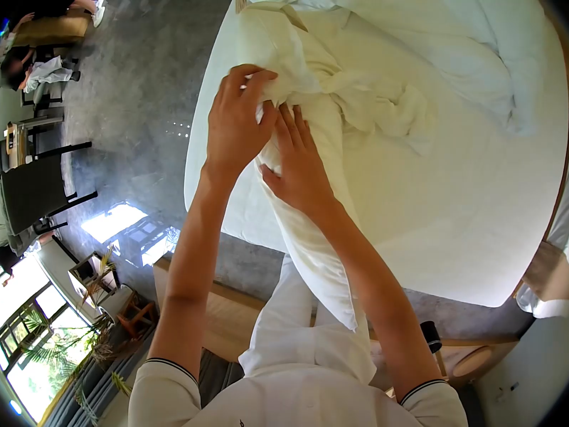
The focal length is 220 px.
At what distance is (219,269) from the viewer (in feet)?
5.584

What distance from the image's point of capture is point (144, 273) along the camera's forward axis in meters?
2.288

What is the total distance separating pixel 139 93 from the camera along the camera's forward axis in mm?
1201

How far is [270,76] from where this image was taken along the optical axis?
0.269m

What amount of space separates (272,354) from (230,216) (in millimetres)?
482

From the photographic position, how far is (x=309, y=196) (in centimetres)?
34.5

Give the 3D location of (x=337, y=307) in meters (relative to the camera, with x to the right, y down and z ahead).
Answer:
(0.113, 0.200, 0.426)

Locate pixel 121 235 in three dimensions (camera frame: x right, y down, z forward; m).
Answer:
(-1.864, 0.258, 1.969)

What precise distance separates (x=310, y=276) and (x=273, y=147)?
284 mm

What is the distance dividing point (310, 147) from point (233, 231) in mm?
517

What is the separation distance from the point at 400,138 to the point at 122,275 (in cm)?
287.3

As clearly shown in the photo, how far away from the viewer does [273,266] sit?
151.6cm

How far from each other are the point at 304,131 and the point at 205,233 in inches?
9.45

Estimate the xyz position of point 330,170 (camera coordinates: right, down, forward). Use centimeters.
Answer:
(9.5, -8.9, 43.4)

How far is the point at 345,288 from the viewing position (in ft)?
1.326

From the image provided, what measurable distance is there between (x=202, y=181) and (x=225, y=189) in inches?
1.45

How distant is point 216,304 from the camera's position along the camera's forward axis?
1733 millimetres

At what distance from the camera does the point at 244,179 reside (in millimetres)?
699
